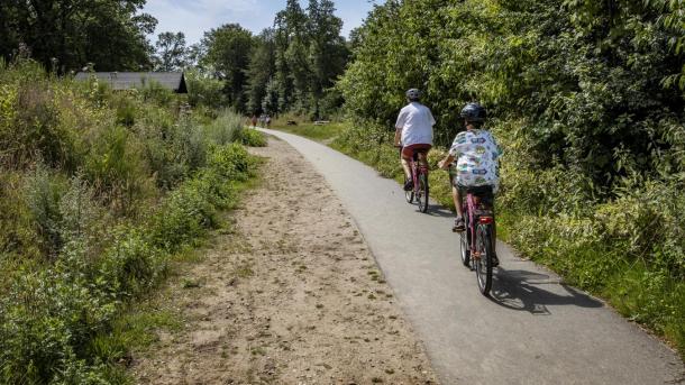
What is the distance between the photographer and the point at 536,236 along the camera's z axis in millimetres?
6730

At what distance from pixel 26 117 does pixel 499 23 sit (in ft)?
28.3

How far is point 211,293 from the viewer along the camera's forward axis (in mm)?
5832

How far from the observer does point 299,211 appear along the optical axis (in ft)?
32.5

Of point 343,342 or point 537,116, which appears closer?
point 343,342

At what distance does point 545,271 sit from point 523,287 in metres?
0.64

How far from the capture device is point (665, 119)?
6445 millimetres

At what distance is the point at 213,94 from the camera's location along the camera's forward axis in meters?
59.8

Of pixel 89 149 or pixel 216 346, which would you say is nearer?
pixel 216 346

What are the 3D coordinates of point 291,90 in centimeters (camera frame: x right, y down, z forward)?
(-738, -1476, 7556)

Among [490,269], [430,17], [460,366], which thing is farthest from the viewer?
[430,17]

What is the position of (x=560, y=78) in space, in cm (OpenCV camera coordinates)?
(340, -179, 816)

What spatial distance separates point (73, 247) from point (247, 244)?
96.9 inches

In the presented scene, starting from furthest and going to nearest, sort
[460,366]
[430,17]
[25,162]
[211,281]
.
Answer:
1. [430,17]
2. [25,162]
3. [211,281]
4. [460,366]

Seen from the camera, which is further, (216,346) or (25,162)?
(25,162)

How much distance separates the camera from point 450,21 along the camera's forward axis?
555 inches

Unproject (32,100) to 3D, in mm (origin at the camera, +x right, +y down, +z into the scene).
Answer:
(-5253, -1558, 8852)

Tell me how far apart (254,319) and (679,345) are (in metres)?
3.68

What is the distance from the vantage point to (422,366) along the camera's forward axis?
4.10 metres

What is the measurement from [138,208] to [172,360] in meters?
4.32

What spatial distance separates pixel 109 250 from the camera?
6070 mm

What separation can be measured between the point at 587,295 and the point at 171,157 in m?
8.69

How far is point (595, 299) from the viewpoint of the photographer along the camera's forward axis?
17.3ft
